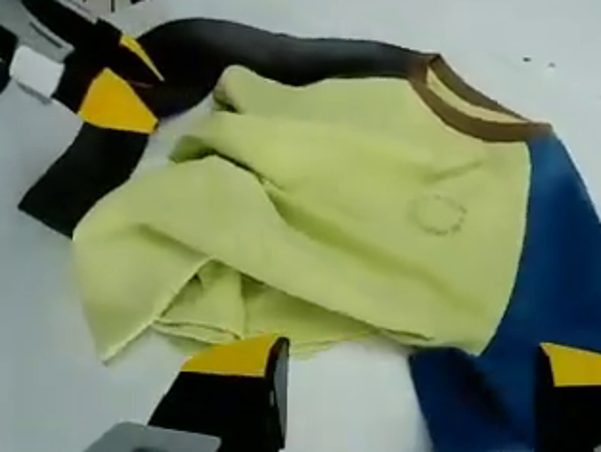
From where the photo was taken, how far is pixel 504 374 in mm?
154

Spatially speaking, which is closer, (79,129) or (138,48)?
(138,48)

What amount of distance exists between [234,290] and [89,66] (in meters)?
0.154

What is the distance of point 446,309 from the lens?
0.646 ft

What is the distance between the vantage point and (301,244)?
21.4 centimetres

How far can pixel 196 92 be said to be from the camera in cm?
33.3

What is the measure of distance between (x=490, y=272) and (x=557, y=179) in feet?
0.339

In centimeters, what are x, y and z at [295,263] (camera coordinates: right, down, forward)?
(-0.3, 1.8, 19.9)

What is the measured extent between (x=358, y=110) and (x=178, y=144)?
0.463 feet

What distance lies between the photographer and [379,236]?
0.230 meters

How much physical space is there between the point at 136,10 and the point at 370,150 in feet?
1.490

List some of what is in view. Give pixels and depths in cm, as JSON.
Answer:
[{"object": "grey sleeve", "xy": [263, 46], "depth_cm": 32.3}]

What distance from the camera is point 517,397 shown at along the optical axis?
14.4 cm

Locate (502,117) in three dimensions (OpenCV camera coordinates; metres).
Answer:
(0.163, -0.087, 0.291)

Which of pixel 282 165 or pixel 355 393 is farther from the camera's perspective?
pixel 282 165

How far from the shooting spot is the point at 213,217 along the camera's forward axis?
0.195m

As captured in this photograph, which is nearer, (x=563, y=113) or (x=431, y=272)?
(x=431, y=272)

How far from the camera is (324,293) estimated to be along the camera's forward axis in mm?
193
